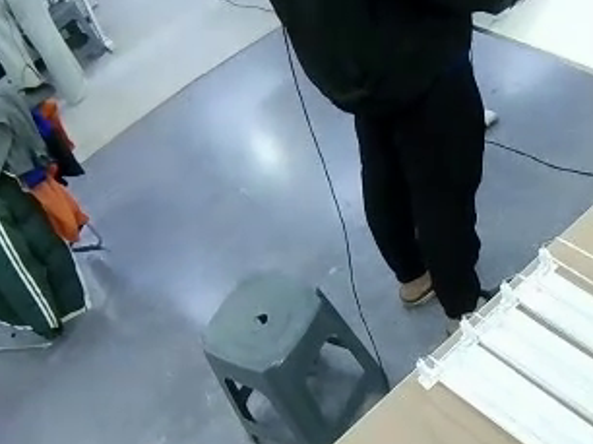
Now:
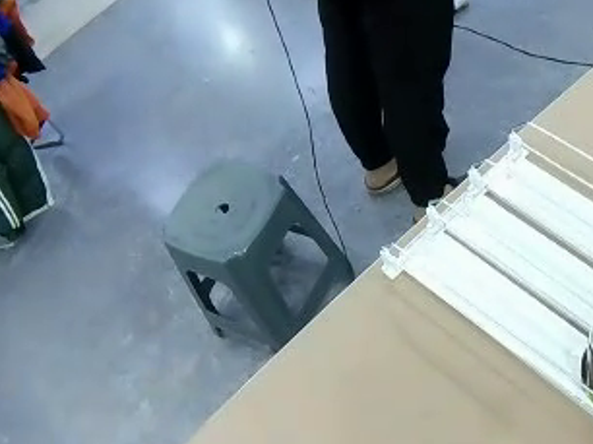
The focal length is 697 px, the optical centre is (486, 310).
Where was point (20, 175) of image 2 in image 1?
[58, 276]
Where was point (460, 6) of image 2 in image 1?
[490, 122]
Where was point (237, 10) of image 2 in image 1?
[273, 122]
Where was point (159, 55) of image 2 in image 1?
[197, 165]
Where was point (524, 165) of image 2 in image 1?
[553, 279]
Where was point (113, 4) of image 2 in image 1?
[151, 113]
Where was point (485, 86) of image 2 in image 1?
[515, 199]
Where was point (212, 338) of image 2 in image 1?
out of view
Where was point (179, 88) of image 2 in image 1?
[216, 198]
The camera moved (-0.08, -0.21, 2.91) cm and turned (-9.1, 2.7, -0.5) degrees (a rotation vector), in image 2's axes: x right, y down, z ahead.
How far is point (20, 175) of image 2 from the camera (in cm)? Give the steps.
Same point in image 1: (58, 276)
Lens distortion: too large to triangulate
Estimated depth ≈ 191.3 cm
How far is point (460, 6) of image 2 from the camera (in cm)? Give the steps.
Same point in image 1: (490, 122)
Lens distortion: too large to triangulate
Estimated depth ≈ 236.8 cm
